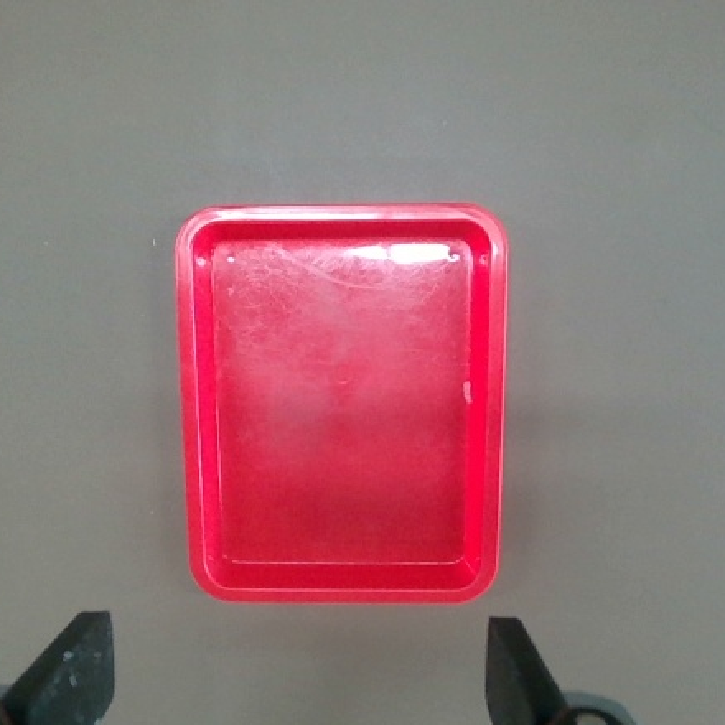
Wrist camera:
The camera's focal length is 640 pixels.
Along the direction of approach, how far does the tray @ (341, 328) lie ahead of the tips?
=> 39.3cm.
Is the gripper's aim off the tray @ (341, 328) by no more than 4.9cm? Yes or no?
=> No.
